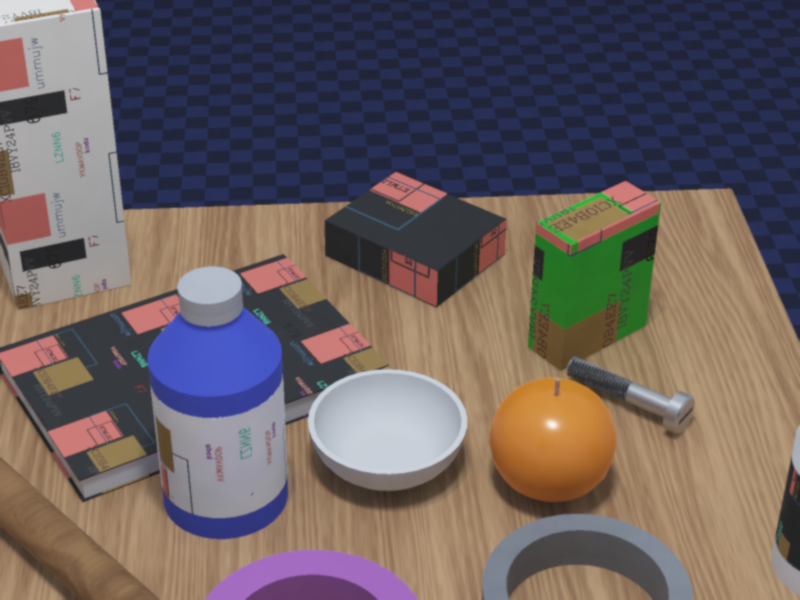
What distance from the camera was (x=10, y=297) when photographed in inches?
38.51

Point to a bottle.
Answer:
(219, 411)

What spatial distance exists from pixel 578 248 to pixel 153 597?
297 millimetres

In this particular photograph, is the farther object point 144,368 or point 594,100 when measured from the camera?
point 594,100

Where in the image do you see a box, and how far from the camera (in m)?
(415, 238), 0.982 m

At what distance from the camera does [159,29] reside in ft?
10.141

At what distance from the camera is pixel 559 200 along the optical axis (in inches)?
42.07

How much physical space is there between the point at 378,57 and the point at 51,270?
6.884 ft

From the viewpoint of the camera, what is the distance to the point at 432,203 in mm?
1013

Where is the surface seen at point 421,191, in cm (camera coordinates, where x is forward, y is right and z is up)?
(102.4, 1.4, 6.9)

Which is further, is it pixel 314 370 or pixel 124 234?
pixel 124 234

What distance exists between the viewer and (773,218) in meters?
2.581

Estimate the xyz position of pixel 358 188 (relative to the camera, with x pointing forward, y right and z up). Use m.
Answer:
(2.644, -0.068, 0.182)

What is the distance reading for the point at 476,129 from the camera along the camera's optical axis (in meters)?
2.798

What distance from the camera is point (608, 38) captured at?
307.4 cm

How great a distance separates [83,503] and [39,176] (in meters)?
0.200

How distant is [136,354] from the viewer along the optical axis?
35.78 inches

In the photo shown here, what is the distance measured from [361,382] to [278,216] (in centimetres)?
21.0

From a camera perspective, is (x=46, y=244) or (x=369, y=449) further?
(x=46, y=244)
